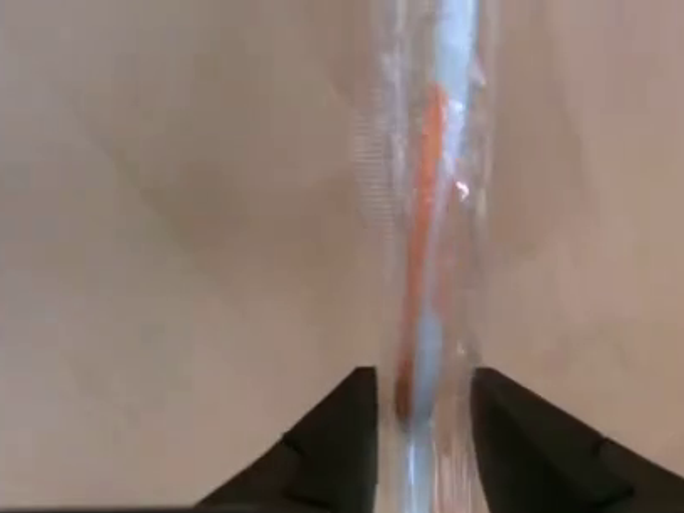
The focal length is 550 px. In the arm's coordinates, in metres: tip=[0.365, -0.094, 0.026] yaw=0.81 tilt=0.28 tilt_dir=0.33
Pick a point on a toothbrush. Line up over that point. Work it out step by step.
Toothbrush: pixel (420, 362)
Where the gripper would land: (386, 308)
Gap right in the picture ~ 0.009 m
Gap up in the picture ~ -0.015 m
Picture right, in the arm's axes = (cos(yaw), sin(yaw)) = (cos(0.81), sin(0.81)) = (0.689, 0.724)
Picture up, in the arm's axes = (-sin(yaw), cos(yaw)) = (-0.724, 0.689)
Move = gap right * picture right + gap up * picture up = 0.009 * (0.689, 0.724) + (-0.015) * (-0.724, 0.689) = (0.017, -0.004) m
New position = tip + move = (0.365, -0.094) + (0.017, -0.004) = (0.382, -0.098) m
Length of the move = sqrt(0.017**2 + (-0.004)**2) = 0.017 m
Lined up before the move (within 0.02 m)? 0.017 < 0.02, so yes
